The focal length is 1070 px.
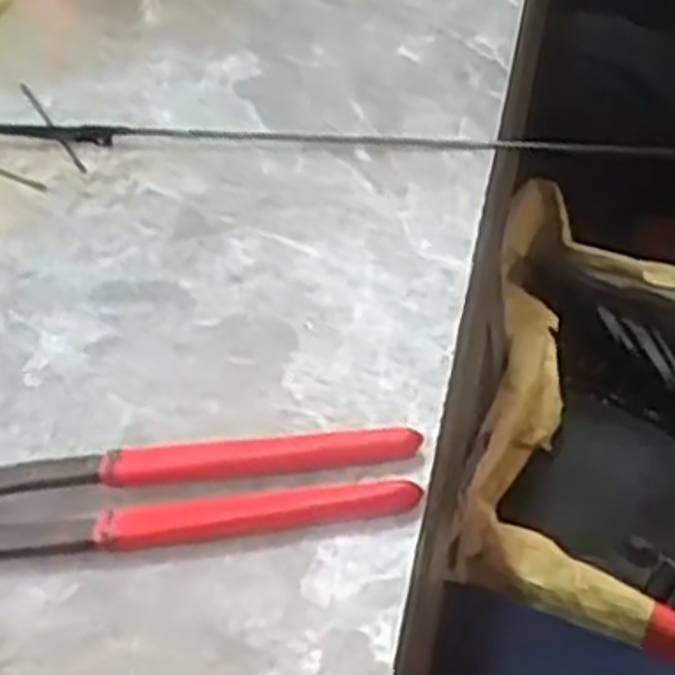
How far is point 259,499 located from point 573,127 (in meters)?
0.436

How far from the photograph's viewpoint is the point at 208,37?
1.860ft

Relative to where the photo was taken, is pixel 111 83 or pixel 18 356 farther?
pixel 111 83

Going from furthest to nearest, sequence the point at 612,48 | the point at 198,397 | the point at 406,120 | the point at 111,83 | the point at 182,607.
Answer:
the point at 612,48
the point at 111,83
the point at 406,120
the point at 198,397
the point at 182,607

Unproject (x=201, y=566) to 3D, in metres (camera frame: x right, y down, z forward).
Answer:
(-0.045, 0.078, 0.381)

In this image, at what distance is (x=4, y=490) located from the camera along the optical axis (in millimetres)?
397

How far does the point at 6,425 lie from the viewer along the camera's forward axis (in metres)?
0.436

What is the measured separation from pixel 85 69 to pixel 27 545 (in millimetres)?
276

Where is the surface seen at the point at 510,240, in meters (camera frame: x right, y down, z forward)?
(0.118, -0.066, 0.718)

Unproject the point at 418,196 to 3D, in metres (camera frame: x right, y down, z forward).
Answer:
(0.037, -0.063, 0.474)

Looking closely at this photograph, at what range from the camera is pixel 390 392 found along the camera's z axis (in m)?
0.409

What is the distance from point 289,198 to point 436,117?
0.080m

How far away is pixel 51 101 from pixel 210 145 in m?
0.098

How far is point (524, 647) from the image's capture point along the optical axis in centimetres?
51.9

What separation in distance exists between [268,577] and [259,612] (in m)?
0.013

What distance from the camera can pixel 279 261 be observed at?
463 mm

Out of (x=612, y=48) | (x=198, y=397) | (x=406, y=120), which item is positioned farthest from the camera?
(x=612, y=48)

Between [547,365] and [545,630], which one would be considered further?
[547,365]

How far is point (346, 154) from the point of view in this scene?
49.5 cm

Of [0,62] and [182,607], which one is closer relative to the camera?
[182,607]

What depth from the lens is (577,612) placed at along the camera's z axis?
531 millimetres

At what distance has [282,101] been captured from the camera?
0.527 meters

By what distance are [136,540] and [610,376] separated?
0.452m
